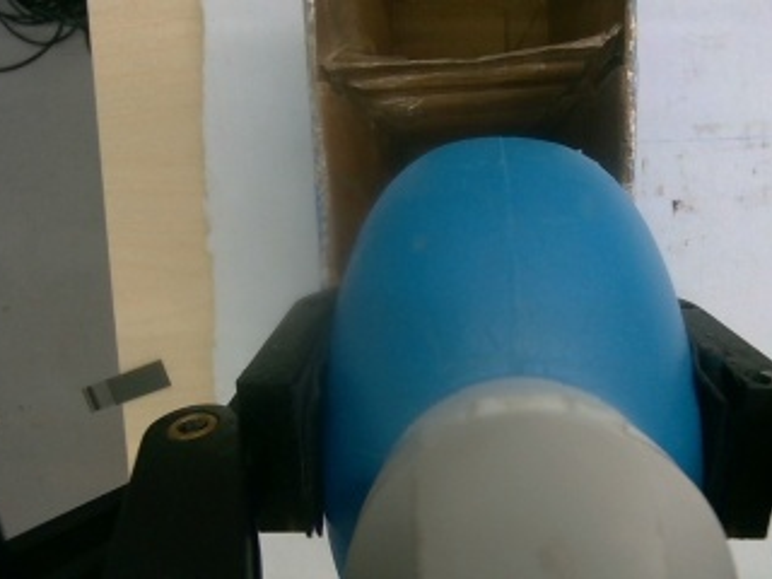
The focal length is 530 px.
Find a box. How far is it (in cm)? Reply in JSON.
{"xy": [442, 71], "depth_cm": 19.6}
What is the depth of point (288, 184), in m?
0.35
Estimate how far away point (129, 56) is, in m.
0.36
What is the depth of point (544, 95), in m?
0.22
